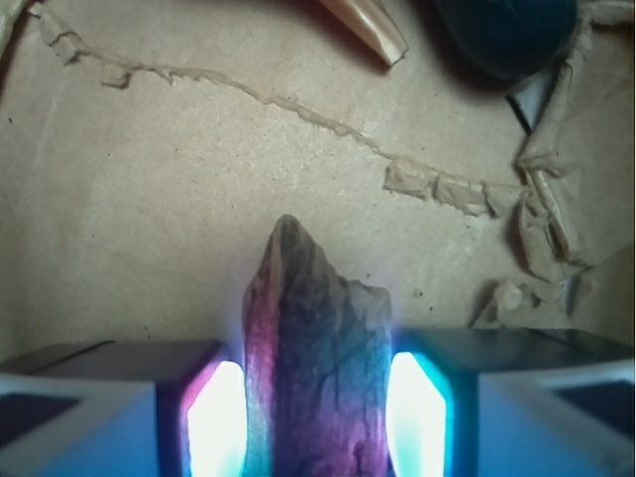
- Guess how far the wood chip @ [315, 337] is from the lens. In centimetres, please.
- 5.9 cm
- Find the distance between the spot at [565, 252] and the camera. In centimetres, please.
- 5.9 cm
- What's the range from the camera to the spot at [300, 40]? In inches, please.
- 2.4 in
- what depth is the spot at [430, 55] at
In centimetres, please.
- 6.1 cm
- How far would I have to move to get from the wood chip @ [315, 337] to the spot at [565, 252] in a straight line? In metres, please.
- 0.050 m
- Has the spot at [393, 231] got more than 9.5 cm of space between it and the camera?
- No
